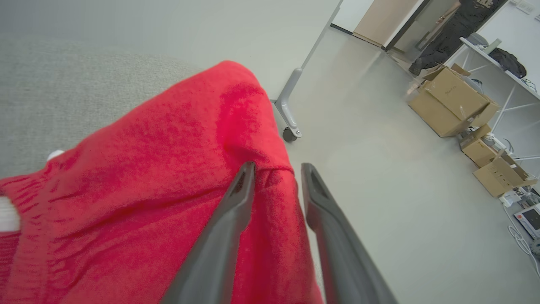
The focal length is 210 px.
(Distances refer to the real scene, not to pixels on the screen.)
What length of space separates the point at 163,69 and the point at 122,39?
0.300 metres

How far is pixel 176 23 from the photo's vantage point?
1.607ft

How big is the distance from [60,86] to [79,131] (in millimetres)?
62

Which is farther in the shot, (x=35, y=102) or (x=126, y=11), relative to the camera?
(x=126, y=11)

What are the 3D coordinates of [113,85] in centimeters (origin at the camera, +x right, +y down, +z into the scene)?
(-16.5, -6.9, 21.7)

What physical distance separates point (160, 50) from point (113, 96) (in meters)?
0.381

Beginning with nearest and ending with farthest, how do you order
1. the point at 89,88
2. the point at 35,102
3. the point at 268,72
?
the point at 35,102 < the point at 89,88 < the point at 268,72

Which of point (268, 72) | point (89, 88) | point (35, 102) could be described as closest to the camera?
point (35, 102)

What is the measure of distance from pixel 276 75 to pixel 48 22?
61.2 cm

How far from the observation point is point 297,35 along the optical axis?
68.4cm

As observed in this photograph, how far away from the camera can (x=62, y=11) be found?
376mm

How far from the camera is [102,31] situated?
1.412ft

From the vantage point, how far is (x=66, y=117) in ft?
0.561

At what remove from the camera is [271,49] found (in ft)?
2.219

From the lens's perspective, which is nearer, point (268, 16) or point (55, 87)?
point (55, 87)

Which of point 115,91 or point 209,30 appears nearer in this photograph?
point 115,91

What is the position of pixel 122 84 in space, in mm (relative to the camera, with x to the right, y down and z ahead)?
(-161, -73, 225)

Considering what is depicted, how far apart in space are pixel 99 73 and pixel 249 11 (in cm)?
45.6

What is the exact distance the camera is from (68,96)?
0.603ft

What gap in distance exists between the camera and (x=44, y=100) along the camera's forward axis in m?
0.171

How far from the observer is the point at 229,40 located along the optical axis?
0.586 metres

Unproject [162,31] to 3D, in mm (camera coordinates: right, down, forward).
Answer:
(-255, -285, 488)

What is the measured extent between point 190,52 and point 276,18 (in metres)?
0.265
